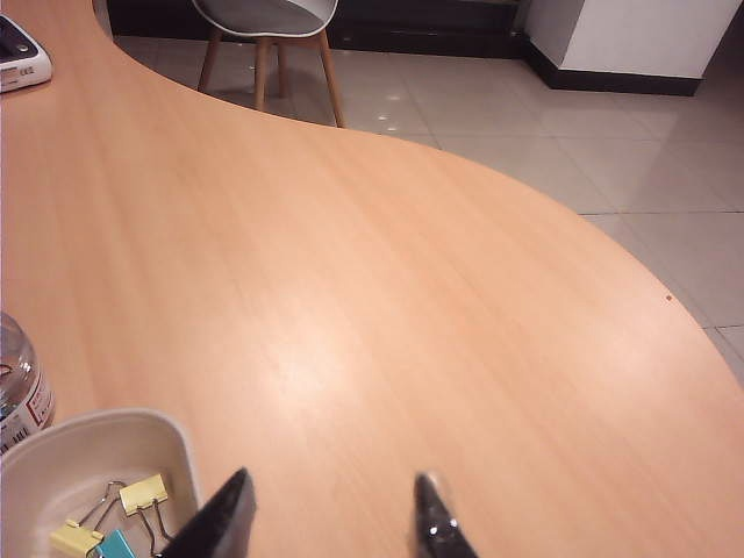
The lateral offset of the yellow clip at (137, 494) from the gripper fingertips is 14.6 cm left.
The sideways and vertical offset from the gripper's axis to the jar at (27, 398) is 22.2 cm left and 16.4 cm down.
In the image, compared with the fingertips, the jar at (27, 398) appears higher.
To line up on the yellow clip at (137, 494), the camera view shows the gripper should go down.
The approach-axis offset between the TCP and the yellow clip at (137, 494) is 14.8 cm.
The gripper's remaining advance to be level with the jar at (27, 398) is 18.4 cm.
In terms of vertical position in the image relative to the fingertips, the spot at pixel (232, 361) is further up.
